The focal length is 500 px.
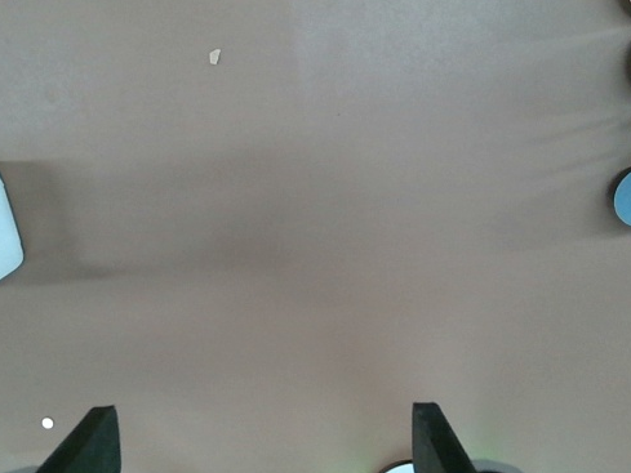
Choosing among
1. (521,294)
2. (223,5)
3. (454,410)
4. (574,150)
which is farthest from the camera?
(454,410)

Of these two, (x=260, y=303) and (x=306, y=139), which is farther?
(x=260, y=303)

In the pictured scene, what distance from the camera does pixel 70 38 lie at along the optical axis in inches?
22.14

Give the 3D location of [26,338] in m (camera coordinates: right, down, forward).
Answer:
(-0.405, 0.143, 0.684)

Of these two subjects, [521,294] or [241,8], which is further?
[521,294]

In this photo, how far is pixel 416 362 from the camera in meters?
0.686

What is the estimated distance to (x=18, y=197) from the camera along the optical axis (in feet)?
2.040

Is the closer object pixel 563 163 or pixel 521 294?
pixel 563 163

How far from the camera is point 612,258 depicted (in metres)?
0.636

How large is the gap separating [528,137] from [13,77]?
61.4 centimetres

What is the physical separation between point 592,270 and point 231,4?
54.6 cm

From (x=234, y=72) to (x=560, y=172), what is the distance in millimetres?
405

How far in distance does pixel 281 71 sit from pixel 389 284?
296mm

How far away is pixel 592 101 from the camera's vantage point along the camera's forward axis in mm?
578

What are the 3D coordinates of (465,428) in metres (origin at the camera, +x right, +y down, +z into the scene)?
(0.212, 0.273, 0.716)

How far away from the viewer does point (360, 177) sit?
0.609 m

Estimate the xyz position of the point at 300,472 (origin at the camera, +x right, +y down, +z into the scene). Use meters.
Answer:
(-0.023, 0.353, 0.746)

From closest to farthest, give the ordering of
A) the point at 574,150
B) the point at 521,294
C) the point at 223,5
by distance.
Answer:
1. the point at 223,5
2. the point at 574,150
3. the point at 521,294

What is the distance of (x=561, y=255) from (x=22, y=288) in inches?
27.91

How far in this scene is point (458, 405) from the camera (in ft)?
2.312

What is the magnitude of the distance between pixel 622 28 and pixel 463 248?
0.299 metres

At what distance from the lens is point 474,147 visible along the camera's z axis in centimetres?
59.6

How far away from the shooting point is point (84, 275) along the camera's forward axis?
2.146 ft
